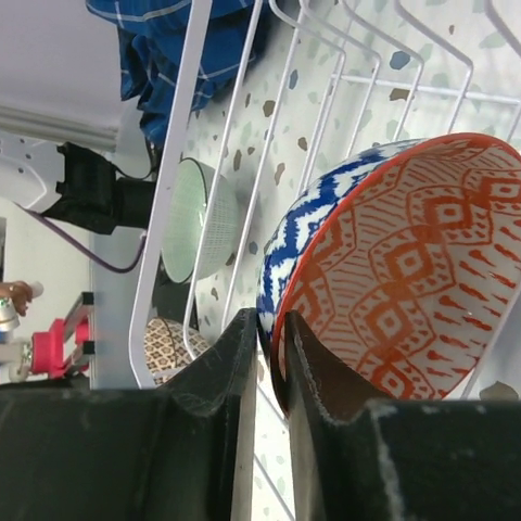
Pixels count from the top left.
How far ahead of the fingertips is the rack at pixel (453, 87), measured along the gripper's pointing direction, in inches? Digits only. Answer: 5.3
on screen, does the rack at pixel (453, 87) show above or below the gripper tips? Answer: above
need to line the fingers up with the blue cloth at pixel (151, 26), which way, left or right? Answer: left
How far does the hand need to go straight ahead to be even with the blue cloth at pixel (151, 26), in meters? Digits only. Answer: 0.246
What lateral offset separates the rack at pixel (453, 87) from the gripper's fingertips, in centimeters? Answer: 9.5 to the right
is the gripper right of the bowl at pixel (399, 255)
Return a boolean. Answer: false
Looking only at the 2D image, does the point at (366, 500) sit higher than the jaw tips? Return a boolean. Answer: false
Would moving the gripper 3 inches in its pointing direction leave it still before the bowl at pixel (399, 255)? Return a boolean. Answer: false
